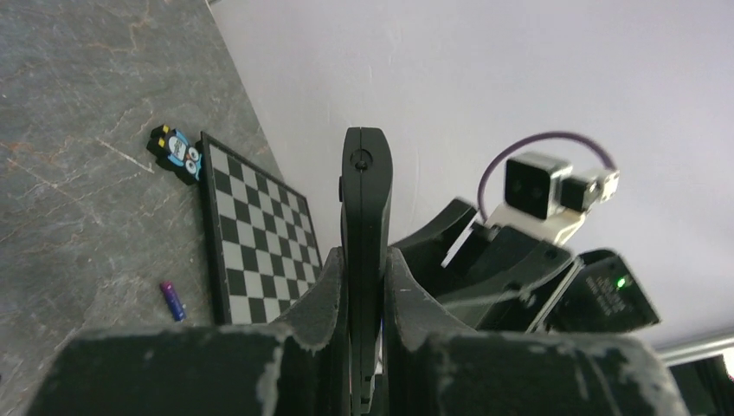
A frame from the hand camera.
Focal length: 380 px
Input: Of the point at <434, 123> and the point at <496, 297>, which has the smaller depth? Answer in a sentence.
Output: From the camera's viewpoint, the closer of the point at <434, 123> and the point at <496, 297> is the point at <496, 297>.
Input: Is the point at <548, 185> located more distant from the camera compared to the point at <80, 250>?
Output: nope
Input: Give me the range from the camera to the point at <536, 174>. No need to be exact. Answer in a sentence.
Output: From the viewpoint of this photo, the point at <536, 174> is 264 millimeters away.
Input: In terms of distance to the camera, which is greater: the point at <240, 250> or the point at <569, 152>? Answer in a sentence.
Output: In terms of distance to the camera, between the point at <240, 250> and the point at <569, 152> the larger belongs to the point at <569, 152>.
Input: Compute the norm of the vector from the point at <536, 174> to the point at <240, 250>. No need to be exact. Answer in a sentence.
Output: The Euclidean distance from the point at <536, 174> to the point at <240, 250> measures 384 millimeters.
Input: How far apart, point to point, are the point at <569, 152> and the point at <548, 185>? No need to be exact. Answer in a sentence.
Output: The point at <548, 185> lies at a distance from the point at <569, 152> of about 537 millimeters.
